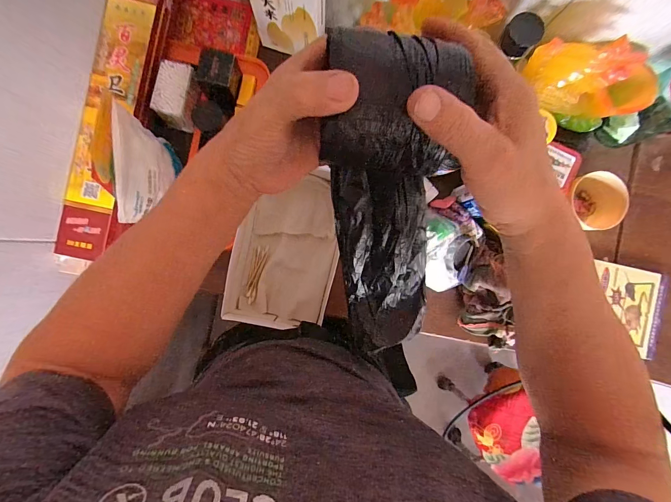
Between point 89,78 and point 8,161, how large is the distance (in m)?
0.166

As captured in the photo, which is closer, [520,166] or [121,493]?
[121,493]

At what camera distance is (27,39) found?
1.253 feet

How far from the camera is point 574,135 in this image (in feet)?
2.032

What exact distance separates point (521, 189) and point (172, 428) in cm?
27.6

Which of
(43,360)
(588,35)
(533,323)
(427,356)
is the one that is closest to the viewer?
(43,360)

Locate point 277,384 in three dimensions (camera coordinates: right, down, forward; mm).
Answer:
(-52, 122, 293)

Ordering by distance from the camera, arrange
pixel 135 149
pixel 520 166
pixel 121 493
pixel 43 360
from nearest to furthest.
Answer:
pixel 121 493, pixel 520 166, pixel 43 360, pixel 135 149

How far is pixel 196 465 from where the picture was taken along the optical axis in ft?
0.591

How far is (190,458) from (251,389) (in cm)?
8.9

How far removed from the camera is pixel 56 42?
0.418 m

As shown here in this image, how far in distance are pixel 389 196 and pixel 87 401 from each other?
0.274 meters

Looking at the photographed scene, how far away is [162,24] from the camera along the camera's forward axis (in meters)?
0.505

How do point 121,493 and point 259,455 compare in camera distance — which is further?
point 259,455

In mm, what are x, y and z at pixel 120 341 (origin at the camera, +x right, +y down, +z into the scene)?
(-168, 71, 252)

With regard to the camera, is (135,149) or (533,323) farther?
(135,149)

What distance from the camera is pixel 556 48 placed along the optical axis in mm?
450

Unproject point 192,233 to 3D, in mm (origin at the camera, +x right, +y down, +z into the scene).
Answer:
(-115, -14, 259)

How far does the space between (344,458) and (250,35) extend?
0.668 metres

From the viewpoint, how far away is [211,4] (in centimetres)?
57.9

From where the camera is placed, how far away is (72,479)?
162mm

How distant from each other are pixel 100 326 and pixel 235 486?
155 millimetres

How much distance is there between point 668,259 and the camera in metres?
0.637
